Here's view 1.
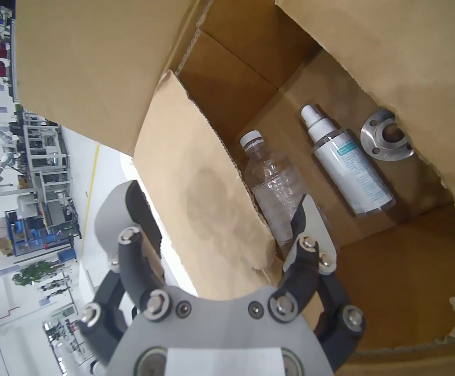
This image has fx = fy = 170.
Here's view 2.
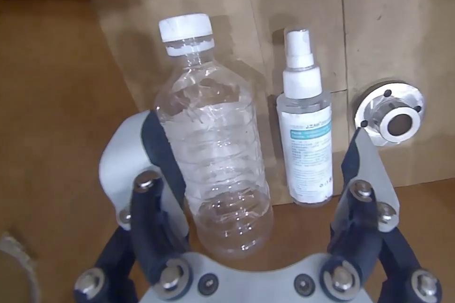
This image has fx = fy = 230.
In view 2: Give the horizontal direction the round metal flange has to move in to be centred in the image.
left

